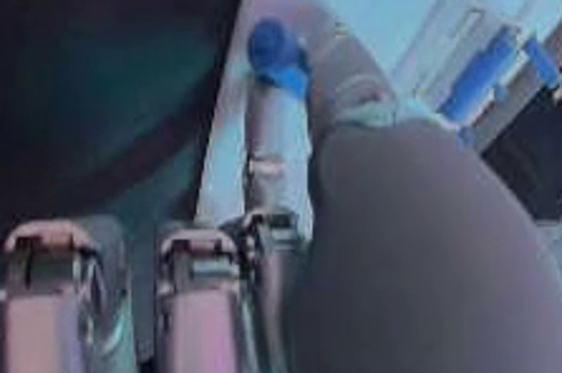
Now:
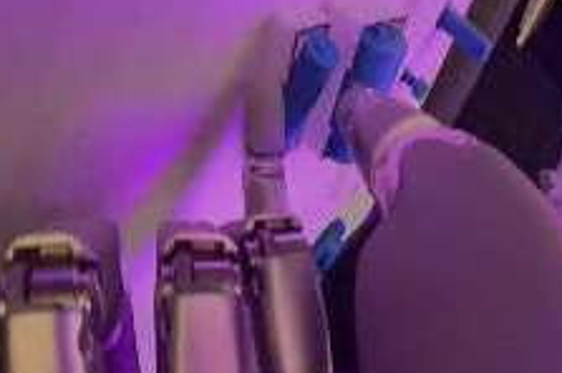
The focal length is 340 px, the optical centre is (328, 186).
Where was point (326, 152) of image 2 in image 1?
[442, 106]
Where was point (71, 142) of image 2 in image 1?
out of view
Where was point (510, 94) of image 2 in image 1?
[537, 143]
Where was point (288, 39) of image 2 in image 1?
[464, 5]
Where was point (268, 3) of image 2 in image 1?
out of view
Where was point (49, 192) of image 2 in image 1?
[297, 27]
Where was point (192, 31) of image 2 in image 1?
out of view
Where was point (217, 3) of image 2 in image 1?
out of view
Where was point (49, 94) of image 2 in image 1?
out of view
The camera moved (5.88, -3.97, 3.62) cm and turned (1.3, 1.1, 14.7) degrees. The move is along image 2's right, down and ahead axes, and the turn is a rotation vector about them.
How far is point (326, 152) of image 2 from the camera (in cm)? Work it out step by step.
Match in image 1: (442, 106)
Lens distortion: too large to triangulate
Estimated depth: about 17.9 cm
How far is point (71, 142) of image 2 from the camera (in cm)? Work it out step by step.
Match in image 1: out of view, so can't triangulate
Estimated depth: about 8.0 cm
